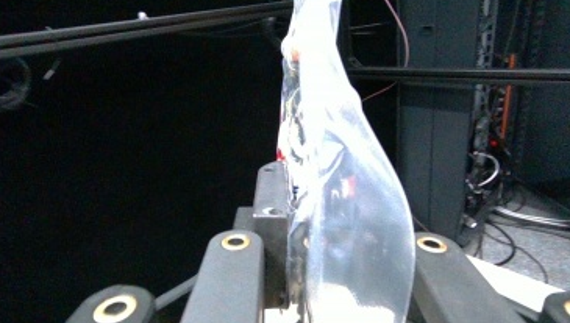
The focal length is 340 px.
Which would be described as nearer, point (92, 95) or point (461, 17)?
point (92, 95)

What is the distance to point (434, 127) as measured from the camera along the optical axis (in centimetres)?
122.6

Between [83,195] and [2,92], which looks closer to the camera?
[2,92]

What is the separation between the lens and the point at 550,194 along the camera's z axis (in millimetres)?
1515

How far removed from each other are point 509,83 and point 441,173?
462 millimetres

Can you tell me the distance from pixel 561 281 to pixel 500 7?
108.5 centimetres

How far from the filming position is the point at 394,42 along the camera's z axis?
1176 millimetres

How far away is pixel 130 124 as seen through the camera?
0.844 meters

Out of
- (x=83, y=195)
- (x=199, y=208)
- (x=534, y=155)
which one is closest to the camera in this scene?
(x=83, y=195)

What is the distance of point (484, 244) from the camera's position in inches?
58.20

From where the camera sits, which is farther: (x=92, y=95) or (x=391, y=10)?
(x=391, y=10)

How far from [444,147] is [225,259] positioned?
1.317 meters

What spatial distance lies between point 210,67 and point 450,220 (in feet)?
3.517

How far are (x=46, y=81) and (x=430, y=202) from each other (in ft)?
4.308

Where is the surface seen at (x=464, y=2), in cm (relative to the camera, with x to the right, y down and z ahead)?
(53.8, -47.7, 102.4)

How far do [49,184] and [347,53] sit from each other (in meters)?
0.973

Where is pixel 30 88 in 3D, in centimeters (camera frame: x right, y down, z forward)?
(-52.8, -15.2, 68.8)

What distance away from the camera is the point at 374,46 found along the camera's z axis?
1.204 meters

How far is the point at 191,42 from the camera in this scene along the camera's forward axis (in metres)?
0.907

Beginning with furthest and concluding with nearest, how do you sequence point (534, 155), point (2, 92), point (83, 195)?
point (534, 155) → point (83, 195) → point (2, 92)

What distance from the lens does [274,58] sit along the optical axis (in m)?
1.115

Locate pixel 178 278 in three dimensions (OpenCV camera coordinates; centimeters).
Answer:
(-32.5, 35.8, 102.3)

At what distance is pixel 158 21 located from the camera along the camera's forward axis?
30.79 inches
